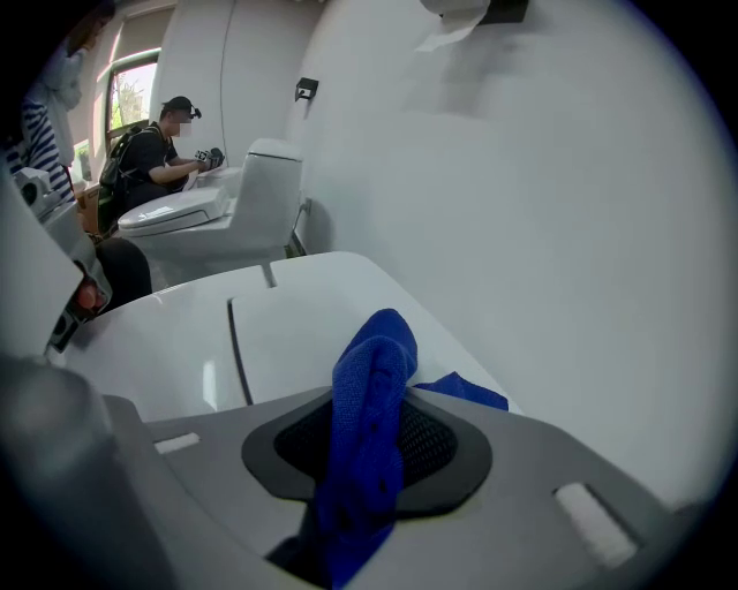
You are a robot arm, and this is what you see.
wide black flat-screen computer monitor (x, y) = Wide black flat-screen computer monitor not visible.
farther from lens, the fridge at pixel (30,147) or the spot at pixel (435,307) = Not found.
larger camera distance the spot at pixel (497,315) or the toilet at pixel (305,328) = The spot at pixel (497,315).
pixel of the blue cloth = (367,443)
